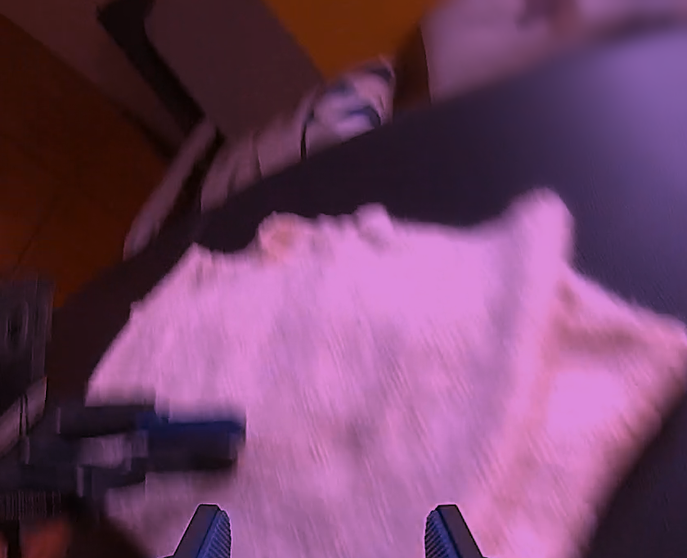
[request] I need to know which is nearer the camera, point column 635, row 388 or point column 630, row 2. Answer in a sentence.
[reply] That's point column 635, row 388.
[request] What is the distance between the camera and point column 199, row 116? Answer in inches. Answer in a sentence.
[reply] The depth is 51.5 inches.
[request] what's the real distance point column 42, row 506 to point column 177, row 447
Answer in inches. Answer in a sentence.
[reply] It comes to 2.7 inches.
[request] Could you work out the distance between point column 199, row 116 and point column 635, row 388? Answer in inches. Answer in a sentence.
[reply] I'd say 53.0 inches.
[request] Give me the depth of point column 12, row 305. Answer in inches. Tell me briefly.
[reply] 8.2 inches or so.
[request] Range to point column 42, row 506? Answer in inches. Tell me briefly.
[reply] Estimated at 6.6 inches.
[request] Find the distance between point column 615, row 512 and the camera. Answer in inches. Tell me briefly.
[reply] Looks like 5.6 inches.
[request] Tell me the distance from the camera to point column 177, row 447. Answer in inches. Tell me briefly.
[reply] Looks like 8.4 inches.
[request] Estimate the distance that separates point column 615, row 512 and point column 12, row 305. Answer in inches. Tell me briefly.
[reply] About 10.8 inches, straight-line.
